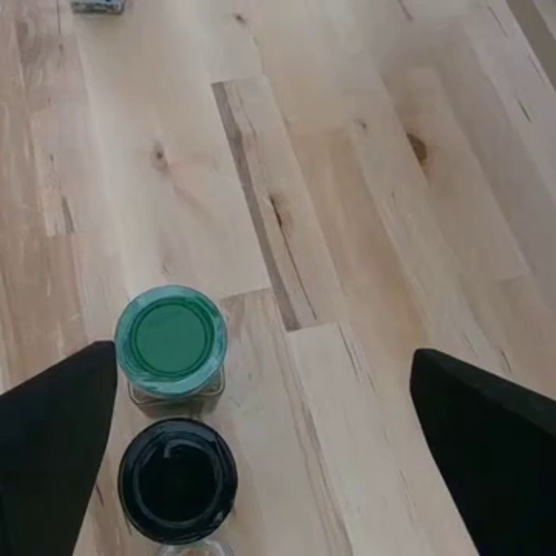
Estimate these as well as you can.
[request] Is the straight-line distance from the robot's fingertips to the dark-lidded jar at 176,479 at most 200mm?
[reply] yes
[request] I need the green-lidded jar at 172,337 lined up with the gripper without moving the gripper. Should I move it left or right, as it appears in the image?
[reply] right
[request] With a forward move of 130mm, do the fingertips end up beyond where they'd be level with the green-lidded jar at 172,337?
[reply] yes
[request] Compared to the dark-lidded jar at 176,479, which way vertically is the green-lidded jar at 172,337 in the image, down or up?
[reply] up
